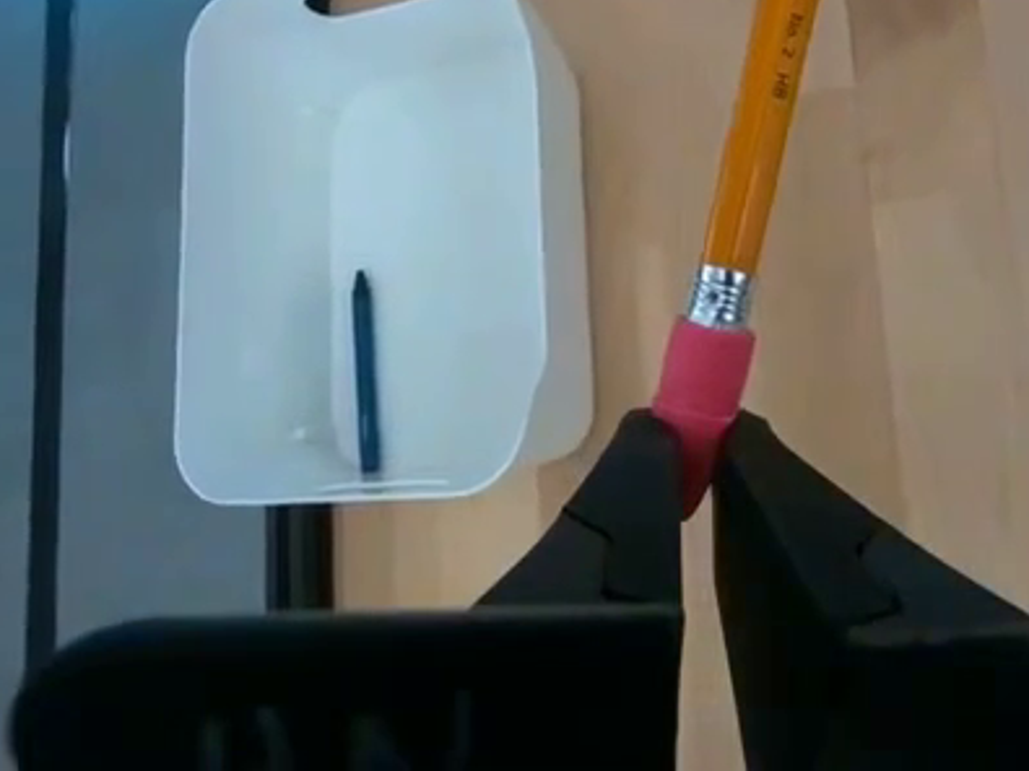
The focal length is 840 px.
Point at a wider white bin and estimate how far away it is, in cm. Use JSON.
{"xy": [380, 123], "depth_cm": 38.7}
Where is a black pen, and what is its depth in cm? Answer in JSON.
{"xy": [370, 447], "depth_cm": 36.0}
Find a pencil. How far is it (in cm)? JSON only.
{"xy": [710, 343], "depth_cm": 10.0}
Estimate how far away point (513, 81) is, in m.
0.364
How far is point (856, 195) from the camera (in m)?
0.320
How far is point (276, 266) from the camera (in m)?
0.354
